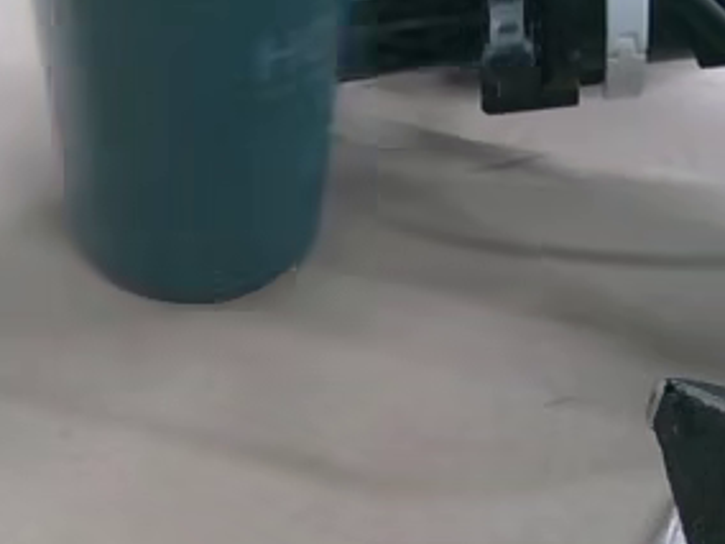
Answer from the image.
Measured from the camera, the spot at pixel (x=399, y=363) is 10in away.
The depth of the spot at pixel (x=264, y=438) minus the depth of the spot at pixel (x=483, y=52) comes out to -2in.
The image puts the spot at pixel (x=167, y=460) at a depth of 9in.
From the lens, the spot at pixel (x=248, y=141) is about 10in away.
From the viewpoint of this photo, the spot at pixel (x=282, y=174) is 10in away.
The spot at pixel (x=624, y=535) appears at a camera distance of 9in.
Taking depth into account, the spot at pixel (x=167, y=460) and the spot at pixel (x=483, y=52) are 5in apart.
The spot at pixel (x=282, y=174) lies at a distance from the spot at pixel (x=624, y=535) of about 5in.
